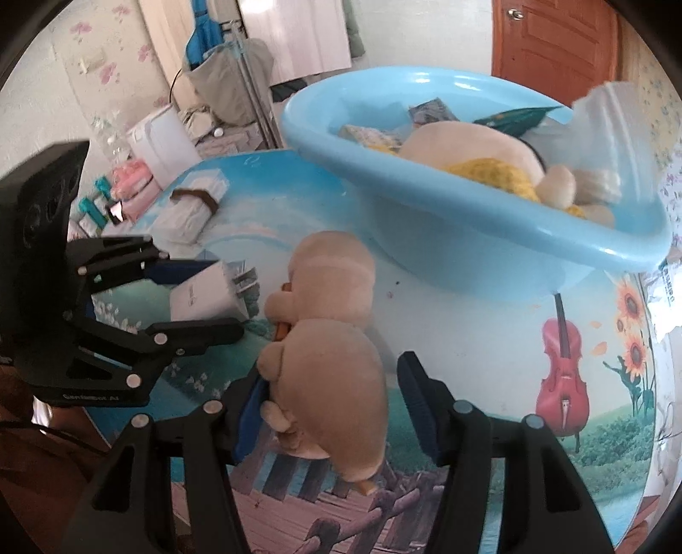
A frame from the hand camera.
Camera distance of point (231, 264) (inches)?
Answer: 7.4
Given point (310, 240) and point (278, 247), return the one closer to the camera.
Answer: point (310, 240)
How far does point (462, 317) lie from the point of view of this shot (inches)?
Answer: 5.4
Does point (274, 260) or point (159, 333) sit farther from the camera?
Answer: point (274, 260)
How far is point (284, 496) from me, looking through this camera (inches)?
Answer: 3.8
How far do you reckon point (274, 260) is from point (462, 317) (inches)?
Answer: 5.1
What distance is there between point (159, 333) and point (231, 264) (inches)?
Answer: 3.5
